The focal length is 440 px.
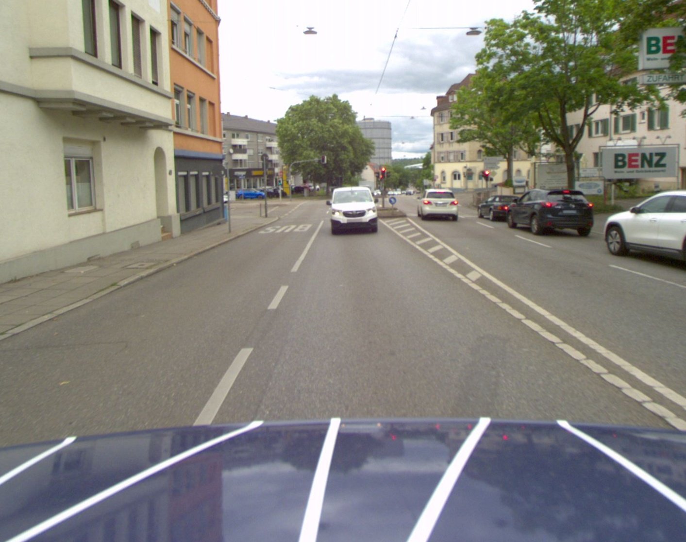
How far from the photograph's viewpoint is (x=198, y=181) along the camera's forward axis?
20086mm

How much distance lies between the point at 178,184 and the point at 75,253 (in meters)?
7.72

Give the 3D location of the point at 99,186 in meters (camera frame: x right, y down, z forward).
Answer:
(-6.57, -2.28, 11.57)

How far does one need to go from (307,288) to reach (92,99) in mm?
6744

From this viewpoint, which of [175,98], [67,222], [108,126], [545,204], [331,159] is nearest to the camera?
[67,222]

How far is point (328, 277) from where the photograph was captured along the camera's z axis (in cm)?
898

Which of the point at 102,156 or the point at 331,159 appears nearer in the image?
the point at 102,156

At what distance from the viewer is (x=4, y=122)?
26.3ft

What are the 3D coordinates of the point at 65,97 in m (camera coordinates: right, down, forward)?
(-5.73, -3.55, 8.55)

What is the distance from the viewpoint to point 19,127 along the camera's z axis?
27.5 ft

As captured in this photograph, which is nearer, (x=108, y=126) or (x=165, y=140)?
(x=108, y=126)

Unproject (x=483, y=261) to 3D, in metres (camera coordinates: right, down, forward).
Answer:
(3.33, -0.28, 10.68)

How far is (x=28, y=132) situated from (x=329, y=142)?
63186mm

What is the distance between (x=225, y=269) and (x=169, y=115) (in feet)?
21.8

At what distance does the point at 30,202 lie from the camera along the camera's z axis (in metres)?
8.91

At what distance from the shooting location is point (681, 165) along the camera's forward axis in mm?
27069

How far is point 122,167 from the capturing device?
41.1 ft

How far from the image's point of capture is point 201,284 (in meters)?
8.95

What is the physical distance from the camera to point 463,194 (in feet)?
184

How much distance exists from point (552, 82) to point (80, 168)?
19256mm

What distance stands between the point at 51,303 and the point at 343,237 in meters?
10.2

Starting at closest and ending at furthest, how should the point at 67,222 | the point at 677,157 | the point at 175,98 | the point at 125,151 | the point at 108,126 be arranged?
1. the point at 67,222
2. the point at 108,126
3. the point at 125,151
4. the point at 175,98
5. the point at 677,157

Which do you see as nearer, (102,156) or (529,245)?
(102,156)
